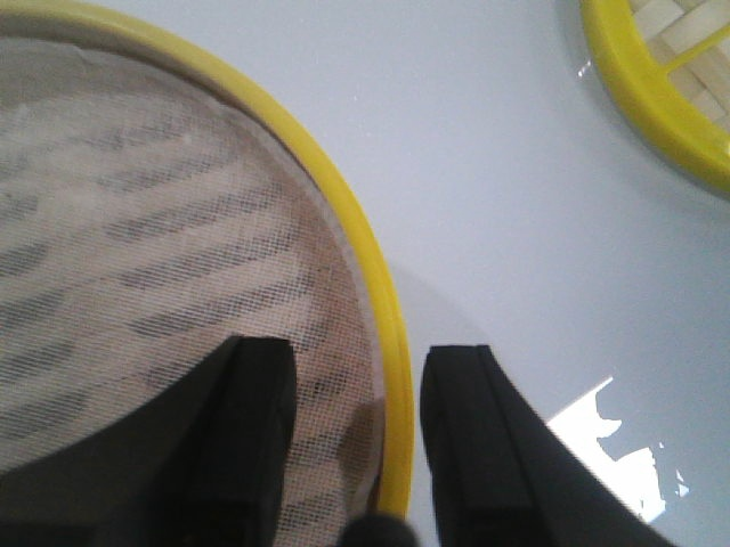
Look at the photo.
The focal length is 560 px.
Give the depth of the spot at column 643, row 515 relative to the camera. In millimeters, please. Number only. 240
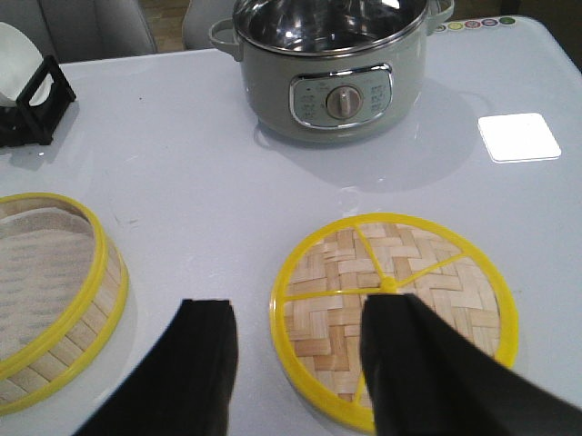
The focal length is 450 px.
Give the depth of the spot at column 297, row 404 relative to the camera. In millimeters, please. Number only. 382
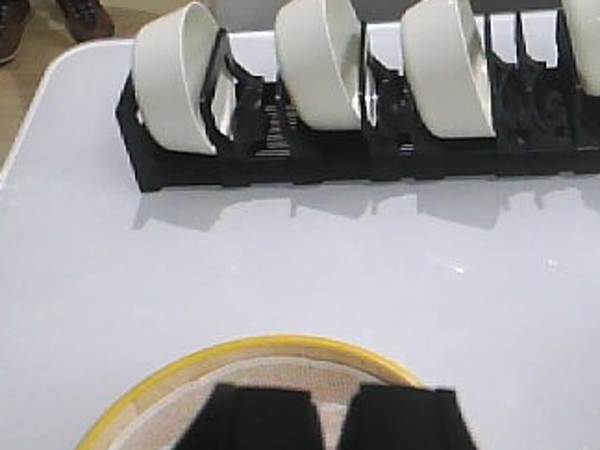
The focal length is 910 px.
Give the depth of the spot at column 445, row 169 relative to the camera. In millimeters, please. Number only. 685
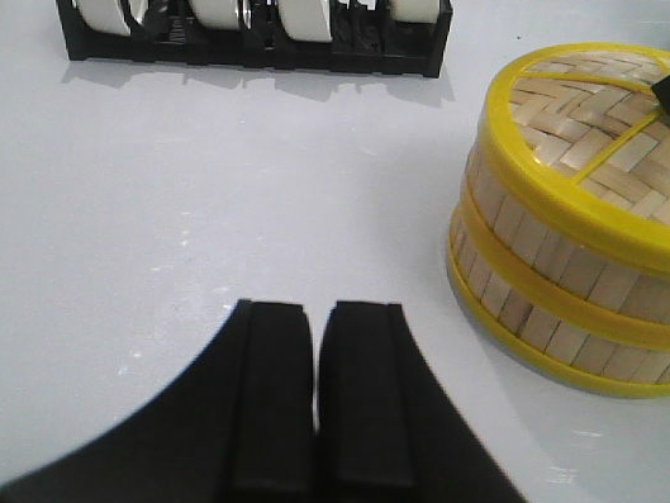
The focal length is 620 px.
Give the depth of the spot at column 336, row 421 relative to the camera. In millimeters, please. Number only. 84
